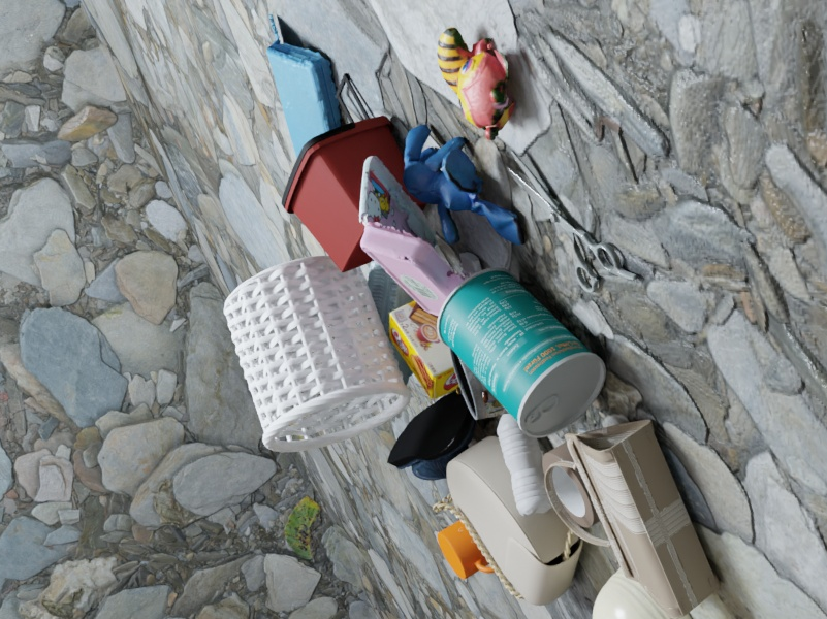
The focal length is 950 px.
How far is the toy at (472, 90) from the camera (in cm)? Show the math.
Endpoints: (448, 28), (503, 127)
True span: about 9.6 cm
Span in the image = sqrt((503 - 448)^2 + (127 - 28)^2) = 113 px
Distance from the camera = focal length * true span / span in the image = 950 * 9.6 / 113 = 80.7 cm
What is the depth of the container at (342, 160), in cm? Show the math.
Endpoints: (347, 75), (343, 271)
True span: about 22.5 cm
Span in the image = sqrt((347 - 343)^2 + (271 - 75)^2) = 196 px
Distance from the camera = focal length * true span / span in the image = 950 * 22.5 / 196 = 109.1 cm
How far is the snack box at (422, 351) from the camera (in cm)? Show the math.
Endpoints: (402, 305), (445, 395)
True span: about 12.1 cm
Span in the image = sqrt((445 - 402)^2 + (395 - 305)^2) = 100 px
Distance from the camera = focal length * true span / span in the image = 950 * 12.1 / 100 = 115.0 cm
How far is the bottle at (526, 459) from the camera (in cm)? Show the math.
Endpoints: (510, 414), (537, 514)
True span: about 12.1 cm
Span in the image = sqrt((537 - 510)^2 + (514 - 414)^2) = 104 px
Distance from the camera = focal length * true span / span in the image = 950 * 12.1 / 104 = 110.5 cm
